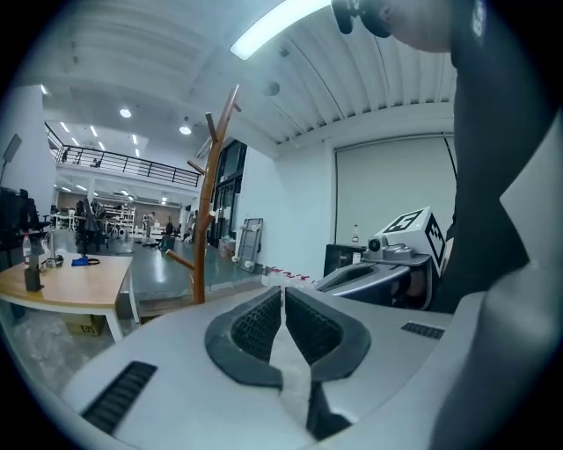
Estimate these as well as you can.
viewer distance to pixel (183, 250) (meters): 3.49
line length pixel (322, 185) to pixel (290, 125) (meters): 1.19
dist pixel (183, 250) to pixel (261, 191) (meters): 3.05
estimated depth of pixel (322, 185) (meters): 2.00
pixel (290, 125) range from camera (meters): 1.98
line length pixel (335, 183) to pixel (349, 257) (meters): 1.31
